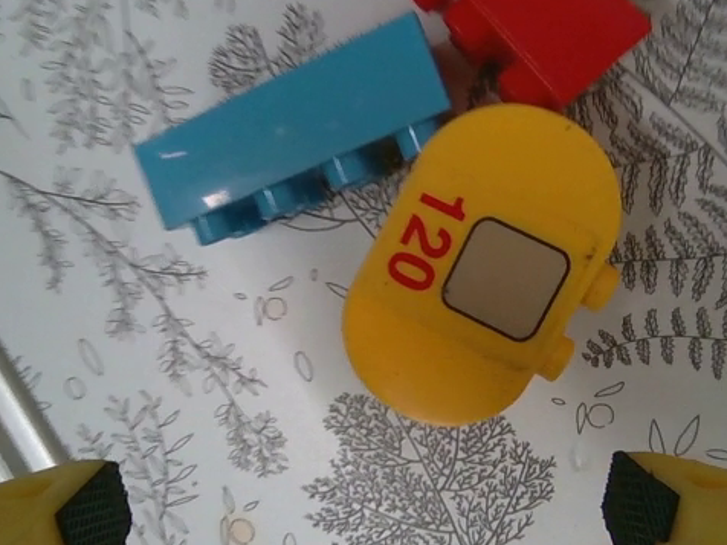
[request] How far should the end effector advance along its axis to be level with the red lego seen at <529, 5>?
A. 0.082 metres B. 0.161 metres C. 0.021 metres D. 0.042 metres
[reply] D. 0.042 metres
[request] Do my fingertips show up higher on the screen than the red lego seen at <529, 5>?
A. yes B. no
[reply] B. no
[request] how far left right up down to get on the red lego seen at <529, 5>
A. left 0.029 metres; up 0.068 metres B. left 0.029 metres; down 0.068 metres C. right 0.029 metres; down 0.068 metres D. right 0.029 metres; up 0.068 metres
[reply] D. right 0.029 metres; up 0.068 metres
